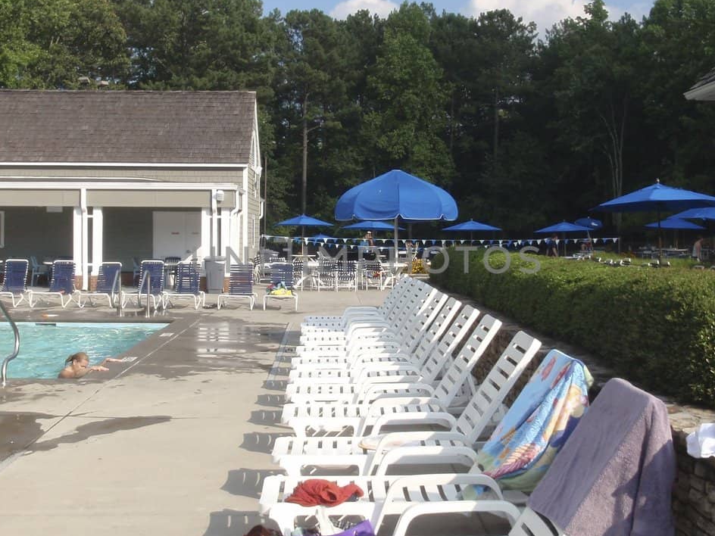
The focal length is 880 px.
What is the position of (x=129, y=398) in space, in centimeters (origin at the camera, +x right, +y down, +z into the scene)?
(-216, 124, 842)

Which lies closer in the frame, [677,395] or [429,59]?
[677,395]

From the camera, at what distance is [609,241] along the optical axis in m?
39.8

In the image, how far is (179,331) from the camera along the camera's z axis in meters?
13.6

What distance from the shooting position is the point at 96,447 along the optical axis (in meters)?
6.57

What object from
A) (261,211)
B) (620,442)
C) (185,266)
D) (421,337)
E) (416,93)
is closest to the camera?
(620,442)

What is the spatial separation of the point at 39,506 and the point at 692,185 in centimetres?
3786

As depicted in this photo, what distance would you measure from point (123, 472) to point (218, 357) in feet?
16.7

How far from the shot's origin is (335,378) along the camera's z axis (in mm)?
7699

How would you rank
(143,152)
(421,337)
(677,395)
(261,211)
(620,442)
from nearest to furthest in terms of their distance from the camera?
(620,442), (677,395), (421,337), (143,152), (261,211)

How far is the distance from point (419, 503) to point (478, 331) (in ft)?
8.88

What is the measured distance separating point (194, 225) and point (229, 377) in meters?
15.6

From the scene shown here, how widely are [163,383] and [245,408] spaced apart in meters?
1.54

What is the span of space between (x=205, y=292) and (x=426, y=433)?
51.0 ft

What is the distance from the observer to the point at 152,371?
9932 millimetres

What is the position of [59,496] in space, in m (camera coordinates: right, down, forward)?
(-1.82, 1.39, 5.41)

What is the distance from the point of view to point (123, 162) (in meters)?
22.6

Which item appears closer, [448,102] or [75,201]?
[75,201]

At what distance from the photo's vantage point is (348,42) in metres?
50.9

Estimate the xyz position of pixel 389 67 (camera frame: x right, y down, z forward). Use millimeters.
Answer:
(1769, -11015, 48309)

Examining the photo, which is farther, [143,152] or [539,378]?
[143,152]

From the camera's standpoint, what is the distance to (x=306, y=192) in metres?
48.7

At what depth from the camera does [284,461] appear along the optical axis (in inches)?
196
